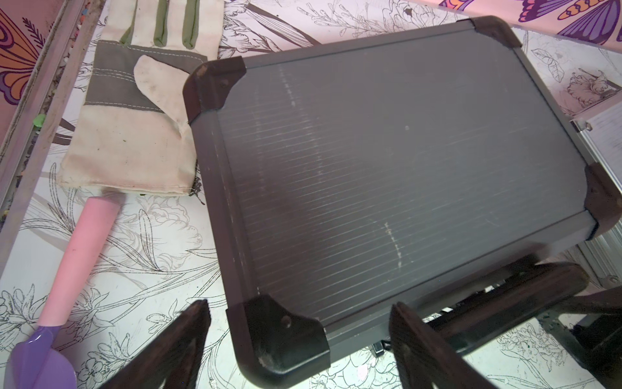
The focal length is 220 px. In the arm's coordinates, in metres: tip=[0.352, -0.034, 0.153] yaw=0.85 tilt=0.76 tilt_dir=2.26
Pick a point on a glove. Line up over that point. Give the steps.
Glove: at (134, 117)
Where the gripper would land: (290, 296)
Offset right in the image ≈ -0.166 m
Offset up in the image ≈ 0.162 m
Image right, in the arm's axes = (cos(yaw), sin(yaw)) = (cos(0.85), sin(0.85)) = (0.660, 0.751)
Image up, in the arm's axes = (-sin(yaw), cos(yaw)) = (-0.751, 0.660)
Move = offset right · image right + offset up · image up = -0.166 · (0.660, 0.751) + 0.162 · (-0.751, 0.660) = (-0.231, -0.018) m
New position = tip + move = (0.352, -0.034) + (-0.231, -0.018) = (0.121, -0.052) m
Length of the move = √((-0.231)² + (-0.018)²) = 0.232 m
Already lined up (within 0.02 m)? 0.232 ≥ 0.02, so no
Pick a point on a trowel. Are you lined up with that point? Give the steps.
Trowel: at (84, 242)
Where the gripper would land: (290, 296)
Offset right in the image ≈ -0.176 m
Offset up in the image ≈ 0.035 m
Image right, in the arm's axes = (cos(yaw), sin(yaw)) = (cos(0.85), sin(0.85)) = (0.660, 0.751)
Image up, in the arm's axes = (-sin(yaw), cos(yaw)) = (-0.751, 0.660)
Move = offset right · image right + offset up · image up = -0.176 · (0.660, 0.751) + 0.035 · (-0.751, 0.660) = (-0.142, -0.109) m
New position = tip + move = (0.352, -0.034) + (-0.142, -0.109) = (0.210, -0.143) m
Length of the move = √((-0.142)² + (-0.109)²) = 0.179 m
Lined up (within 0.02 m)? 0.179 ≥ 0.02, so no
